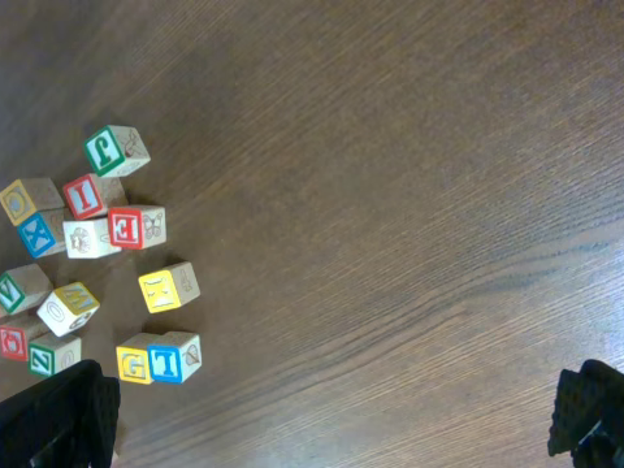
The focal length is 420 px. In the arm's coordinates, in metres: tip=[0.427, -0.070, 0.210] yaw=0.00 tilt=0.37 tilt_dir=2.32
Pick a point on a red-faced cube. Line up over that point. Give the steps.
Red-faced cube: at (138, 220)
Where the gripper would land: (395, 235)
Error right in the picture ≈ -0.190 m
Error up in the picture ≈ 0.007 m
Picture right, in the arm's axes = (cos(yaw), sin(yaw)) = (cos(0.00), sin(0.00)) = (1.000, 0.000)
Picture up, in the arm's axes = (-sin(yaw), cos(yaw)) = (0.000, 1.000)
Move = error right × picture right + error up × picture up = -0.190 × (1.000, 0.000) + 0.007 × (0.000, 1.000) = (-0.190, 0.007) m
New position = tip + move = (0.427, -0.070) + (-0.190, 0.007) = (0.237, -0.063) m
Length of the move = √((-0.190)² + 0.007²) = 0.190 m
Lined up before moving (within 0.02 m)? 0.190 ≥ 0.02, so no
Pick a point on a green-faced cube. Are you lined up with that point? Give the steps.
Green-faced cube: at (115, 148)
Where the gripper would land: (395, 235)
Error right in the picture ≈ -0.206 m
Error up in the picture ≈ 0.061 m
Picture right, in the arm's axes = (cos(yaw), sin(yaw)) = (cos(0.00), sin(0.00)) = (1.000, 0.000)
Picture up, in the arm's axes = (-sin(yaw), cos(yaw)) = (0.000, 1.000)
Move = error right × picture right + error up × picture up = -0.206 × (1.000, 0.000) + 0.061 × (0.000, 1.000) = (-0.206, 0.061) m
New position = tip + move = (0.427, -0.070) + (-0.206, 0.061) = (0.221, -0.009) m
Length of the move = √((-0.206)² + 0.061²) = 0.215 m
Lined up (within 0.02 m)? 0.215 ≥ 0.02, so no
